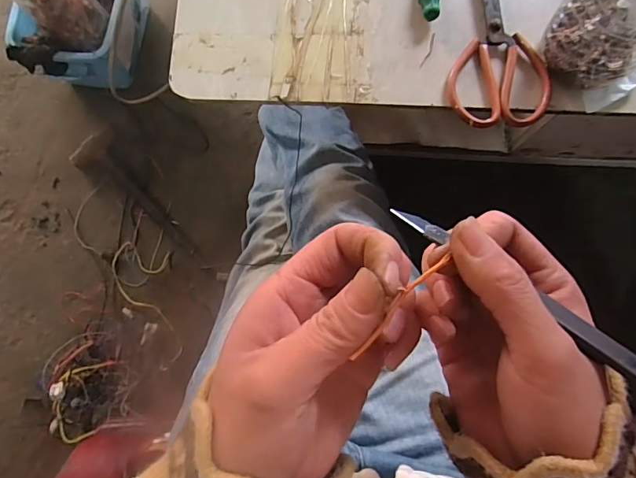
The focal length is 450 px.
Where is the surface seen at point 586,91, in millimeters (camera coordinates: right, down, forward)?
(284, -156, 462)

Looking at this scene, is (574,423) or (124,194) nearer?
(574,423)

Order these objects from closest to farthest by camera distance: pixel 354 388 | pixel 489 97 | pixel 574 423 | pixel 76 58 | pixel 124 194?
pixel 574 423 < pixel 354 388 < pixel 489 97 < pixel 76 58 < pixel 124 194

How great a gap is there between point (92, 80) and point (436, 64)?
0.686 meters

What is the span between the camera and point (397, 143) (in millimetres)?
812

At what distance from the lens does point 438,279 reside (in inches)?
7.62

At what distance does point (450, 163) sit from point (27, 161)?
2.804 feet

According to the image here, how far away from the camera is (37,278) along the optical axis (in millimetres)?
895

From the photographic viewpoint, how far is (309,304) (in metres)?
0.191

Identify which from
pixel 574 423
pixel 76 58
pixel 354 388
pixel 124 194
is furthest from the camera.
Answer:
pixel 124 194

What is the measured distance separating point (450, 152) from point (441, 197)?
8.4cm

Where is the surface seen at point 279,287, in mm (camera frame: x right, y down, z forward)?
(-16, 20, 189)

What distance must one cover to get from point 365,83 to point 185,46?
20.2 centimetres

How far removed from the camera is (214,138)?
92.7 cm

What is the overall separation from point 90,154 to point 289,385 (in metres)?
0.894

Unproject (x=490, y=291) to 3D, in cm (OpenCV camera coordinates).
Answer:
(6.6, 2.0, 17.2)

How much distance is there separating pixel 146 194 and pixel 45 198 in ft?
0.705

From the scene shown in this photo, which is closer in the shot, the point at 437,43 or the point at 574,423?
the point at 574,423

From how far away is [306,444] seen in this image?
0.177 m

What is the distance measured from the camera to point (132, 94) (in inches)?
38.27

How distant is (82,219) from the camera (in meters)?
0.911

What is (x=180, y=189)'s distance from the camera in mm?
912

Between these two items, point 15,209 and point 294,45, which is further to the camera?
point 15,209
